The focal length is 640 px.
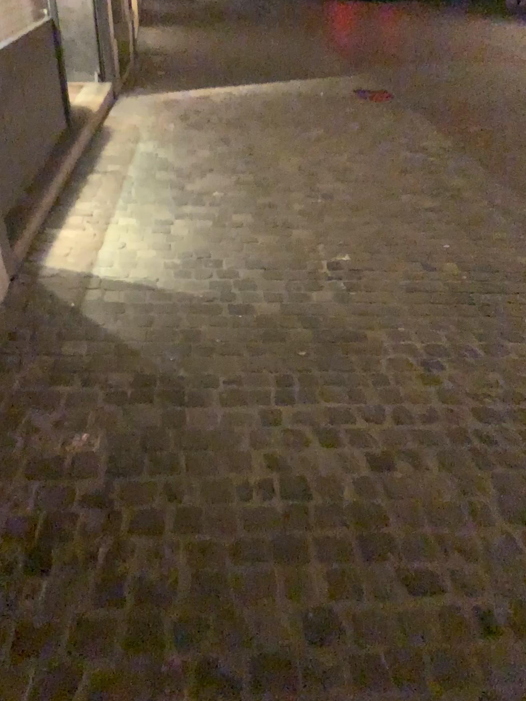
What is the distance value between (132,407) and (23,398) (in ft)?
1.15

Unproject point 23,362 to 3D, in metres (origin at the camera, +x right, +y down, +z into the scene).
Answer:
(-0.83, 0.04, 2.21)

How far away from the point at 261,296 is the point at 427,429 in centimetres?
99

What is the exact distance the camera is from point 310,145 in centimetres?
481

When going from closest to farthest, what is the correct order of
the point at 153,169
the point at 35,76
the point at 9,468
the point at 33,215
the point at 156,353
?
1. the point at 9,468
2. the point at 156,353
3. the point at 33,215
4. the point at 35,76
5. the point at 153,169

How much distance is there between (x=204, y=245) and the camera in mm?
3148

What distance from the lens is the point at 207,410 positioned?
6.71 feet

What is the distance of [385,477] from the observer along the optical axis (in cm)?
183

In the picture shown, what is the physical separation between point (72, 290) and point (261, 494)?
4.59 feet

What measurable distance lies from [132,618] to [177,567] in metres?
0.16

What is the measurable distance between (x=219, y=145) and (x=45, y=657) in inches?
157

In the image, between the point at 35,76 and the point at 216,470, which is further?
the point at 35,76

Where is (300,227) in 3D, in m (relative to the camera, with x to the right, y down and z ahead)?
(0.20, -0.66, 3.43)

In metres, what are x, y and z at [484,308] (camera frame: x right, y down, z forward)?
(0.95, -0.18, 2.77)

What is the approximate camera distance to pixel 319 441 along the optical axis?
1946 mm

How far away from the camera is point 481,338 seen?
2542 millimetres

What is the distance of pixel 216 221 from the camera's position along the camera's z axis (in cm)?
343

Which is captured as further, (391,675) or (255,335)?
(255,335)

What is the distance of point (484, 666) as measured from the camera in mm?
1360

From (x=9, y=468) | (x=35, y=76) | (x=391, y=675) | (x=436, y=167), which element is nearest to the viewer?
(x=391, y=675)

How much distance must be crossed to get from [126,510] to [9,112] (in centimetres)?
239

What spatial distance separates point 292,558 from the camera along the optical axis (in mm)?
1566

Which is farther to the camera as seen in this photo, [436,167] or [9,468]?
[436,167]
